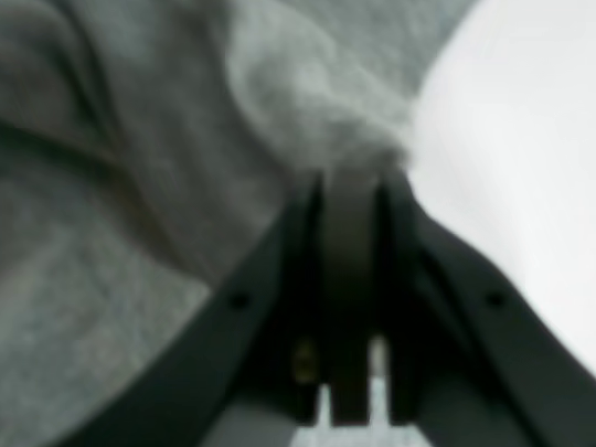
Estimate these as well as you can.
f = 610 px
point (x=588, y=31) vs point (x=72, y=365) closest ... point (x=72, y=365)
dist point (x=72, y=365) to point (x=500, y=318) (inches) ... 4.5
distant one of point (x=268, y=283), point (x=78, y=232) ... point (x=78, y=232)
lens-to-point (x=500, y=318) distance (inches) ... 3.1
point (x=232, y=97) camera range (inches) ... 6.0
